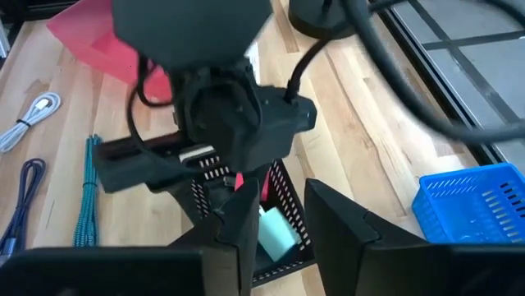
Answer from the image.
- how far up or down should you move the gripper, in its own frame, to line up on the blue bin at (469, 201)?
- down 12.8 cm
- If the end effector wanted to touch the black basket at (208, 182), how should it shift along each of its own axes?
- left 8.1 cm / down 11.4 cm / forward 22.1 cm
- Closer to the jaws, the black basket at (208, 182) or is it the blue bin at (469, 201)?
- the black basket
